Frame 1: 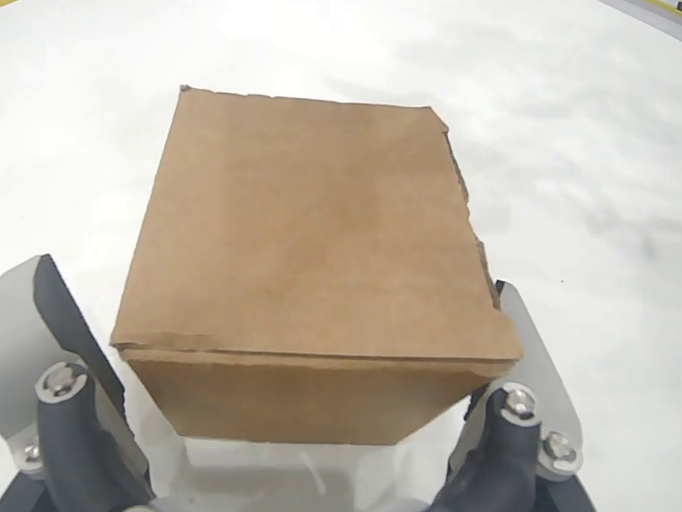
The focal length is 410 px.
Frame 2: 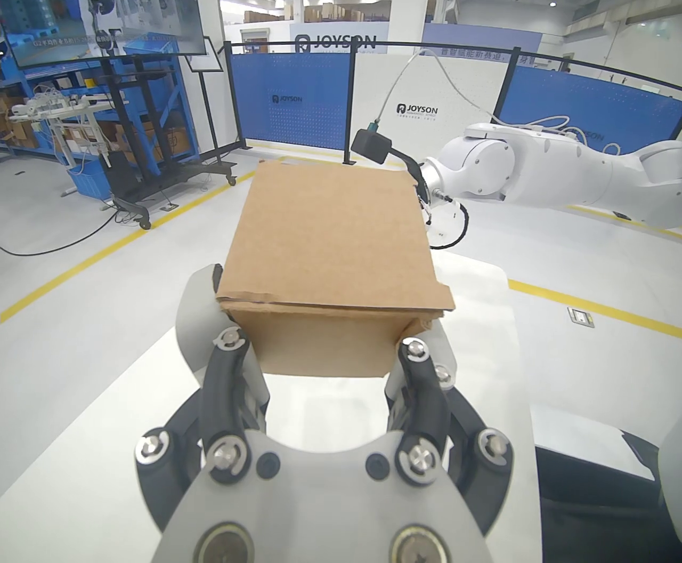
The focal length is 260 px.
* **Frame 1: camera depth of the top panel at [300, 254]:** 9.2cm.
